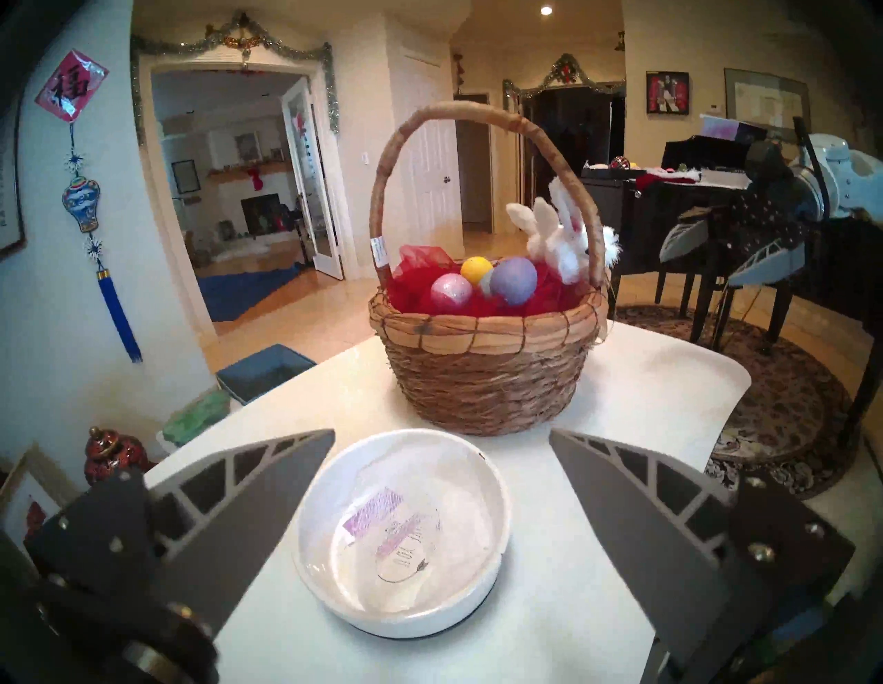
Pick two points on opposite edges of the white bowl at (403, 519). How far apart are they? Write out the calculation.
Real span ≈ 13.8 cm
Edges: (351, 623), (457, 436)
Span in the image = sqrt((457 - 351)^2 + (623 - 436)^2) = 215 px
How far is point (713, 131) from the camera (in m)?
1.165
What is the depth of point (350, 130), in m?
2.912
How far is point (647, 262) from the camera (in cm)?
111.1
